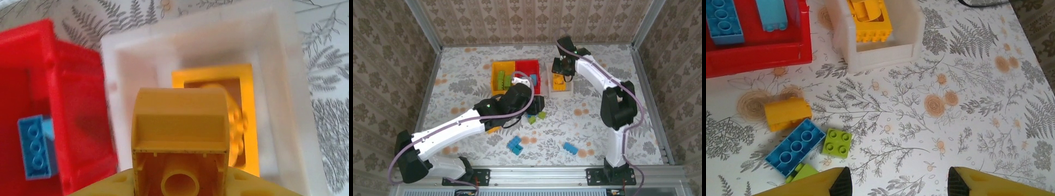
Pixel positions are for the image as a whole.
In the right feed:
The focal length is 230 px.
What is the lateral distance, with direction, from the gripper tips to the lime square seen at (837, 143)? left 7.5 centimetres
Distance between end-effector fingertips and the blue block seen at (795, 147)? about 20.9 centimetres
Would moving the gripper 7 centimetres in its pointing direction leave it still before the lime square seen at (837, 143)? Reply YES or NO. YES
